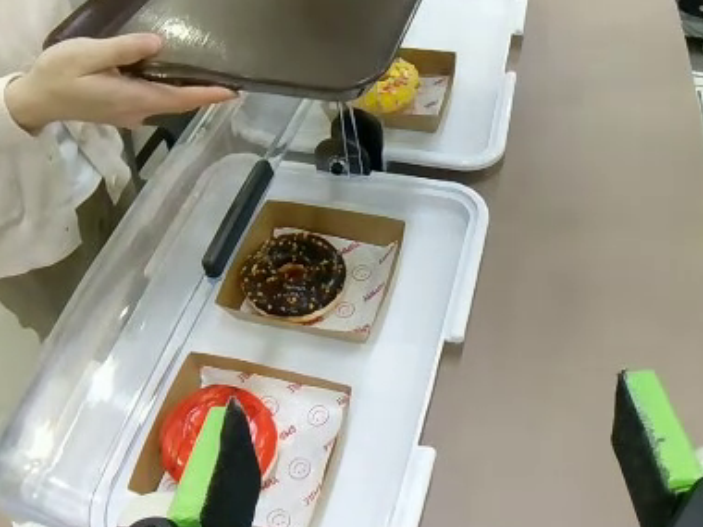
Prompt: Width across the chocolate donut, please. A rough figure will do.
Response: About 93 millimetres, judging by the image.

Prompt: Between the chocolate donut and the white tray at <470, 15>, which is at greater depth?
Response: The white tray is the more distant one.

Prompt: What is the Euclidean distance between the white tray at <470, 15> and the chocolate donut at <293, 280>? A rough figure will do.
Response: Roughly 517 millimetres in a straight line.

